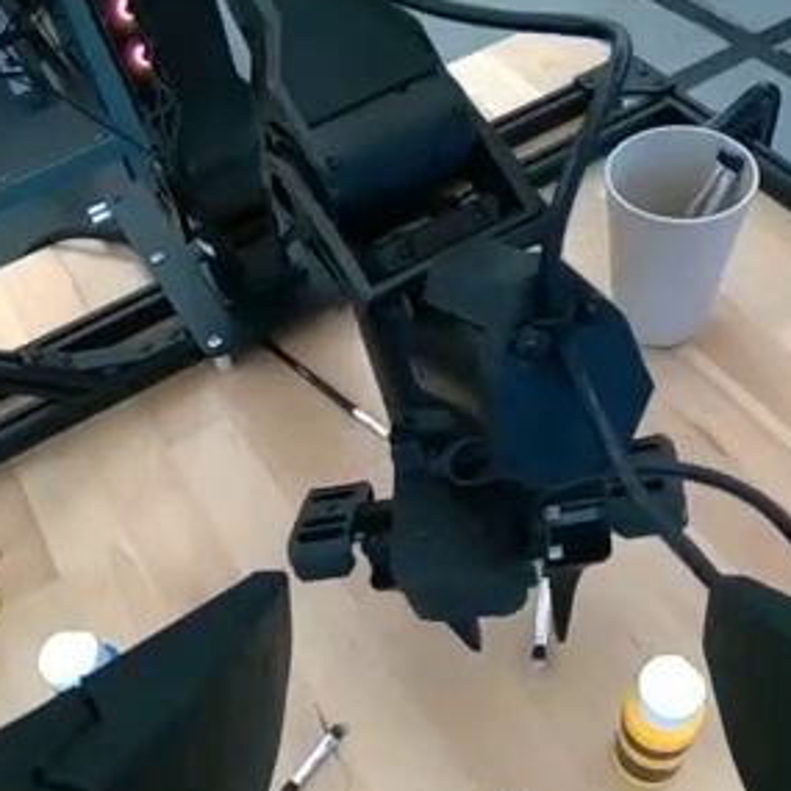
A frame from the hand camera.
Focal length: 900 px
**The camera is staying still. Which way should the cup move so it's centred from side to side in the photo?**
left

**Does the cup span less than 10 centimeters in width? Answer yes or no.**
yes

